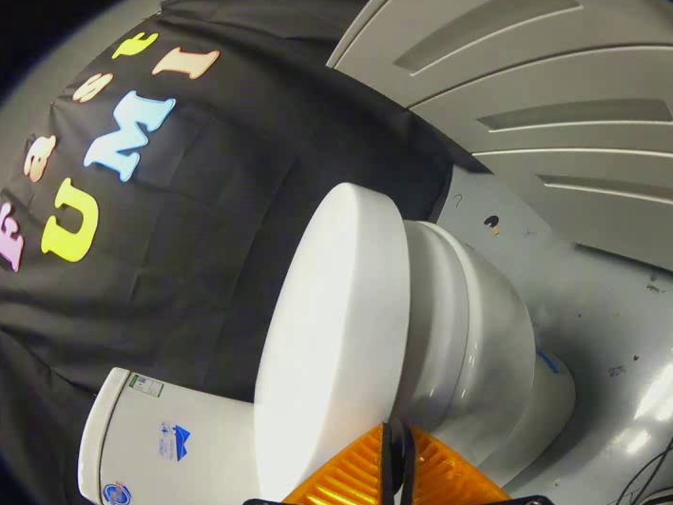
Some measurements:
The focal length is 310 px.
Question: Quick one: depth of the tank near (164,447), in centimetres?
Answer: About 32.0 centimetres

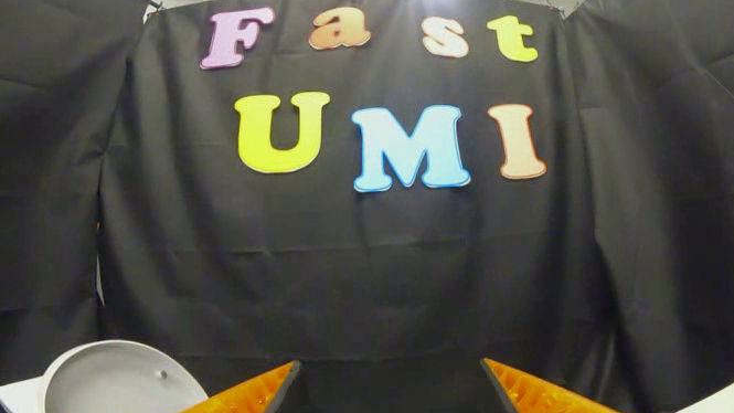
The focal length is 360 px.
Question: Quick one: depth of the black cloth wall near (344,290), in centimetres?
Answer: About 101.5 centimetres

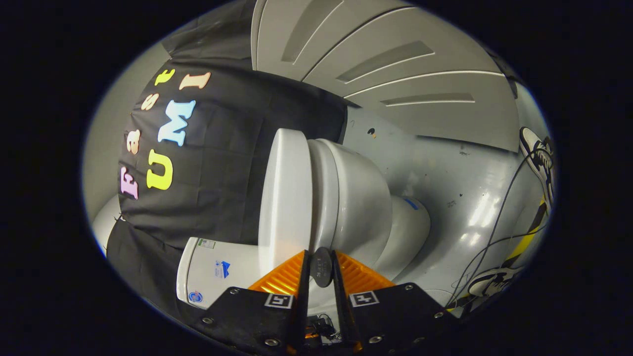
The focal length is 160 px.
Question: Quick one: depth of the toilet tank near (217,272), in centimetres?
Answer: About 33.7 centimetres

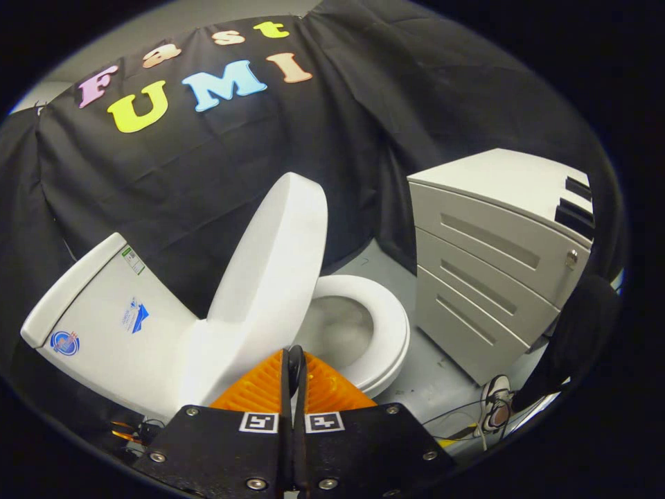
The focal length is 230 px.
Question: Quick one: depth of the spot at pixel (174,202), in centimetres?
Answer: About 80.0 centimetres

